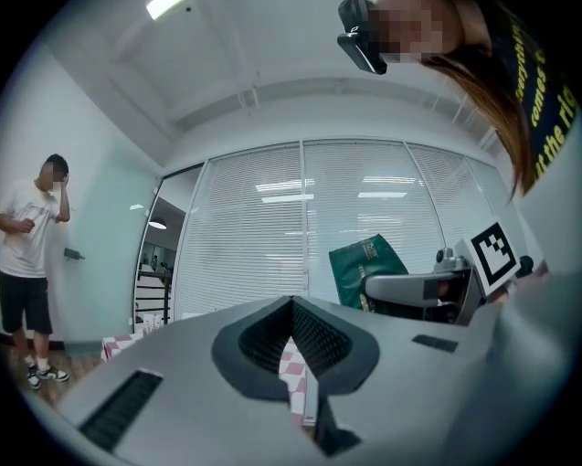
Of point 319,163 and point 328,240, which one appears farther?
point 319,163

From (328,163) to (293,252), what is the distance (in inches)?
32.51

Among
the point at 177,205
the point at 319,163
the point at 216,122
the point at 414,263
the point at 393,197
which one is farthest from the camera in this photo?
the point at 177,205

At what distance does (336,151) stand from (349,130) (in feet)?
1.192

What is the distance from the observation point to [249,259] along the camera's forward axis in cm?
93.6

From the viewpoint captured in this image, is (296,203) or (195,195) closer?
(296,203)

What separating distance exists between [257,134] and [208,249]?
1.314 m

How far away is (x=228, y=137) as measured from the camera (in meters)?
1.408

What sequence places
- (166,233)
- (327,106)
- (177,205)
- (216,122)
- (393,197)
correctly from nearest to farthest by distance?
1. (393,197)
2. (327,106)
3. (216,122)
4. (177,205)
5. (166,233)

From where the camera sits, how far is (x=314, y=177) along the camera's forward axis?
1.072m

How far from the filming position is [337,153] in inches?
44.32

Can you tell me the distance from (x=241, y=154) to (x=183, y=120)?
68.12 inches

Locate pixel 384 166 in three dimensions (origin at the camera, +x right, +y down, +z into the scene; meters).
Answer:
(0.825, -0.585, 1.013)

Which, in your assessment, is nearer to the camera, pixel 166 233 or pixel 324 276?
pixel 324 276

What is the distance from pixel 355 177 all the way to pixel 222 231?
3.828ft

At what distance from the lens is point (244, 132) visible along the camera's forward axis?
1.392m

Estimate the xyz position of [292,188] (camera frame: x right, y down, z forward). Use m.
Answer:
(0.015, -0.356, 1.071)

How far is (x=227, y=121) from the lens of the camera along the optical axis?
157.6 cm

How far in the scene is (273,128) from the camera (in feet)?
4.362

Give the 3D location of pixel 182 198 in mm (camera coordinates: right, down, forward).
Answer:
(-1769, -555, 1868)

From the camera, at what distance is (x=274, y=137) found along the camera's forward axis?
4.171ft

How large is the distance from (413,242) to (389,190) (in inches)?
17.43

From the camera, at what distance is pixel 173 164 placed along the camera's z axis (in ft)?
4.816
